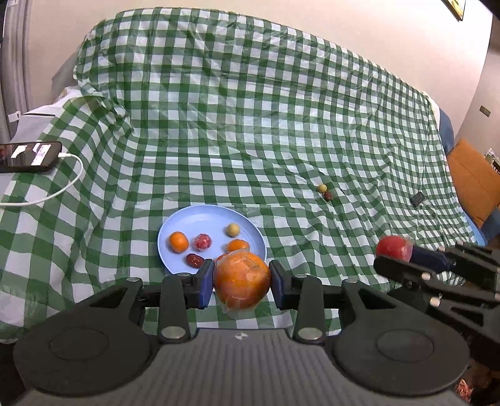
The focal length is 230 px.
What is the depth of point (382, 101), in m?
0.821
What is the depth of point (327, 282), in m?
0.427
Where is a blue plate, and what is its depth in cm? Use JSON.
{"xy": [193, 220], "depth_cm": 46.8}
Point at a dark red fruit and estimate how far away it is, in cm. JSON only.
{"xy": [193, 259], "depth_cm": 38.7}
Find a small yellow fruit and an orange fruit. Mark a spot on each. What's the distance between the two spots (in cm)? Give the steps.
Small yellow fruit: at (233, 229), depth ≈ 46.2 cm
Orange fruit: at (177, 241), depth ≈ 39.2 cm
Gap across the image ≈ 9.7 cm
Depth gap = 46.2 − 39.2 = 7.0 cm
Total distance = √(gap across the image² + depth gap²) = √(9.7² + 7.0²) = 12.0 cm
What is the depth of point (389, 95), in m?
0.823
